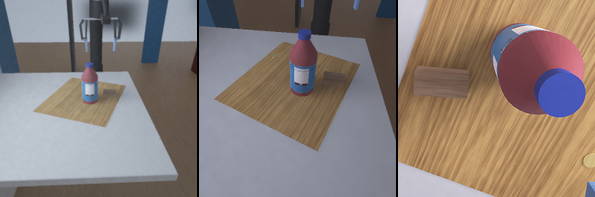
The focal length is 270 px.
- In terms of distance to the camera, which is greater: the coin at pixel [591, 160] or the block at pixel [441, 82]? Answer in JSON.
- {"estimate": "coin"}
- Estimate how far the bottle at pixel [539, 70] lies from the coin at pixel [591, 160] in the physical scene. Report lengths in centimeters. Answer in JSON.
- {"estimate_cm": 26}
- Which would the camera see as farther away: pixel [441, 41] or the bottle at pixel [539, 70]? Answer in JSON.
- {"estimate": "pixel [441, 41]"}
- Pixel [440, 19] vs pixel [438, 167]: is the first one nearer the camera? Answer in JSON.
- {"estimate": true}
